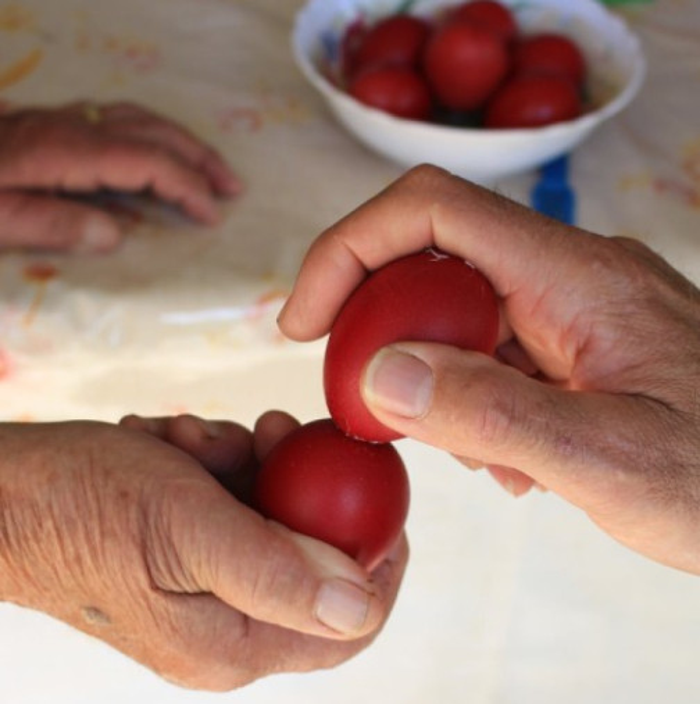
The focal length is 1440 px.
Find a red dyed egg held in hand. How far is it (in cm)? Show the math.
Pixel: (404, 318)
Edge pixels: (325, 396), (472, 267)
Span in the image = sqrt((472 - 325)^2 + (396 - 267)^2) = 196 px
Real span ≈ 5.2 cm
Depth = focal length * real span / span in the image = 1440 * 5.2 / 196 = 38.2 cm
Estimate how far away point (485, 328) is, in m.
0.382
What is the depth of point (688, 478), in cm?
37.9
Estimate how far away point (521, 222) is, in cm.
40.4
